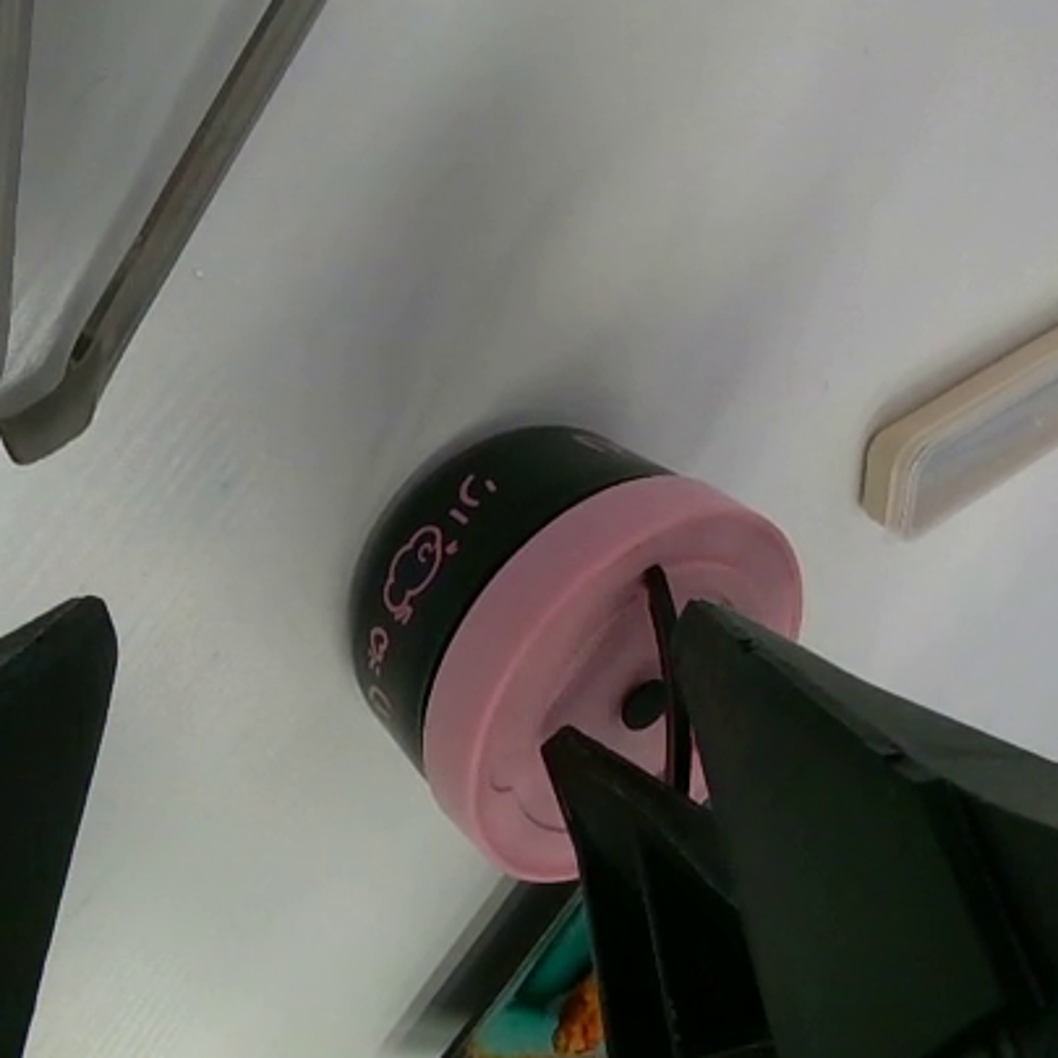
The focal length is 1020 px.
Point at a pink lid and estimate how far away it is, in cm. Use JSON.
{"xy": [552, 643], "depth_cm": 25.3}
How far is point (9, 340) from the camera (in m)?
0.22
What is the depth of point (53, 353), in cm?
23.1
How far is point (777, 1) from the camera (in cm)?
29.9
